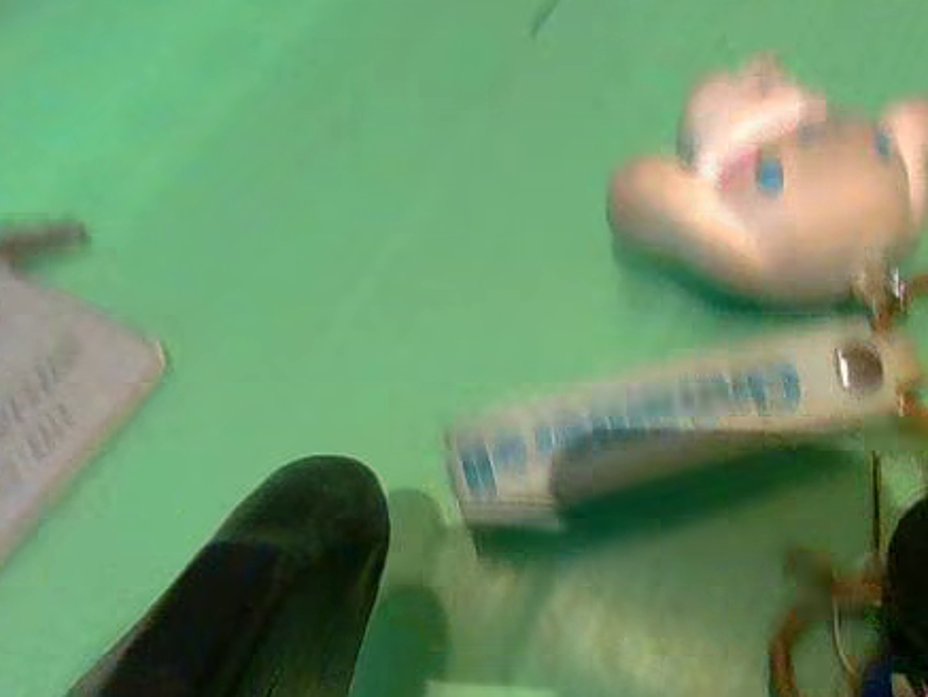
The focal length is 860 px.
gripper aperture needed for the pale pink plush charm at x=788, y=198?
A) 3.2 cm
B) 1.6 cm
A
